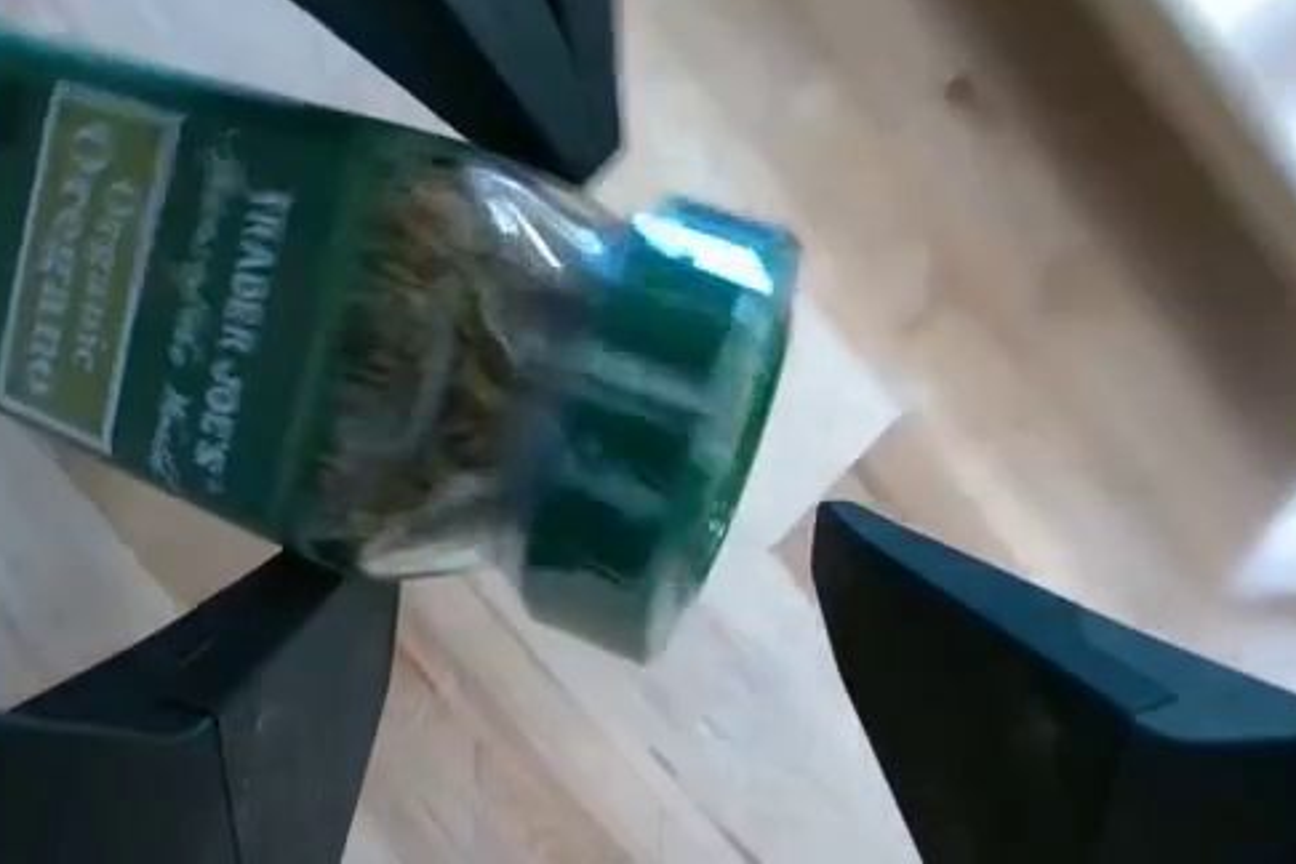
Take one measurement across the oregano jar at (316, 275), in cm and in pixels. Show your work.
True size ≈ 3.8 cm
Edges: (241, 522), (364, 119)
Size in pixels = √((364 - 241)² + (522 - 119)²) = 421 px
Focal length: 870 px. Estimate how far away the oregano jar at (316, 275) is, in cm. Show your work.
Distance = focal length · true size / size in pixels = 870 · 3.8 / 421 = 7.9 cm
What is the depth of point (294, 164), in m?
0.073
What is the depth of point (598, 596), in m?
0.077
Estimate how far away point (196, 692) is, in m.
0.061
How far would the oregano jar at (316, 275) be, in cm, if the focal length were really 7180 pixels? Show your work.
Distance = focal length · true size / size in pixels = 7180 · 3.8 / 421 = 64.8 cm
